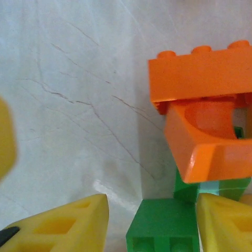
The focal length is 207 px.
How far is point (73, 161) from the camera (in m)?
0.13
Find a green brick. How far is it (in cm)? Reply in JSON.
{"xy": [160, 231], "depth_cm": 9.0}
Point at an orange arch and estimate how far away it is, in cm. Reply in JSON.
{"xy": [214, 150], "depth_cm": 7.2}
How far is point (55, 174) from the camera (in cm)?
13.5
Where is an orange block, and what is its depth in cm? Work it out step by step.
Position in the image: (209, 73)
Opposite edges: (201, 46), (212, 96)
Apparent size = √((212 − 201)² + (96 − 46)²) = 51 px
True size ≈ 2.2 cm
Depth = focal length × true size / apparent size = 207 × 2.2 / 51 = 8.9 cm
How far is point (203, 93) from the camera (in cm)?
8.5
